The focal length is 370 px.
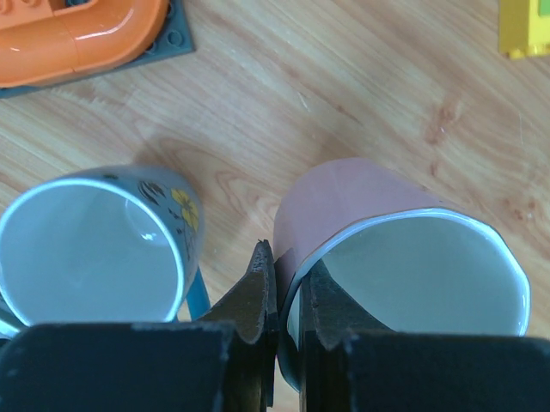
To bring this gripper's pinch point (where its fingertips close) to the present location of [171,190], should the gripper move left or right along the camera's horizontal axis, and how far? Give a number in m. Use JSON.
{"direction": "left", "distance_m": 0.057}

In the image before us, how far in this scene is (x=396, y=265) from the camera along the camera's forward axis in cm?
16.2

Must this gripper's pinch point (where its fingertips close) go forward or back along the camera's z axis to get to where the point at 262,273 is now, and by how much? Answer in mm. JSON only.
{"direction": "back", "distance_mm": 40}

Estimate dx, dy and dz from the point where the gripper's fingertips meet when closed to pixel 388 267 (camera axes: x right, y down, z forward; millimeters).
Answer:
(44, 9, 15)

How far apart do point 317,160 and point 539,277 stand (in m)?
0.191

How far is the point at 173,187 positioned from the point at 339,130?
0.115 metres

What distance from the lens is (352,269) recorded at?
6.73 inches

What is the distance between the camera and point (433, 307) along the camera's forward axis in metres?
0.144

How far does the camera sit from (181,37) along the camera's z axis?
223 mm

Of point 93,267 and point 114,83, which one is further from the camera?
point 114,83

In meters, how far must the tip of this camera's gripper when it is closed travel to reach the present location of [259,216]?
0.113

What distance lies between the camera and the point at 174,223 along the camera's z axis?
0.161m

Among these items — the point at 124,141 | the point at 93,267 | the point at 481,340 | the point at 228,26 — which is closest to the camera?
the point at 481,340

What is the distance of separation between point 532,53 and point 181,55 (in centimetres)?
20.7

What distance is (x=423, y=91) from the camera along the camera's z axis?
23.5 centimetres

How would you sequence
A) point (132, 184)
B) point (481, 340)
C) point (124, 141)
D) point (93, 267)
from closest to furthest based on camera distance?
point (481, 340) → point (132, 184) → point (93, 267) → point (124, 141)

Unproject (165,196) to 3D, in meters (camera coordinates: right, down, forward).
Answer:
(-0.049, -0.004, 0.171)

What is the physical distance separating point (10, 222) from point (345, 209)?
13.6cm

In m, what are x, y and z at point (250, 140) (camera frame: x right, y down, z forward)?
(-0.016, -0.043, 0.247)

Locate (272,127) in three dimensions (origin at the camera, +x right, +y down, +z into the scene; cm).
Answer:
(-0.1, -5.2, 24.5)

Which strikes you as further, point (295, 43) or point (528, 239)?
point (528, 239)

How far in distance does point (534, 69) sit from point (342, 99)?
12.5 cm

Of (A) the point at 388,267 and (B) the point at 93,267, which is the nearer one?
(A) the point at 388,267

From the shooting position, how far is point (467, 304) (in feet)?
0.437

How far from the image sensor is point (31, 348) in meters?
0.034

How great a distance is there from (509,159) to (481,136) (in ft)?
0.086

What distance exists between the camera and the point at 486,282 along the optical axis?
5.01 inches
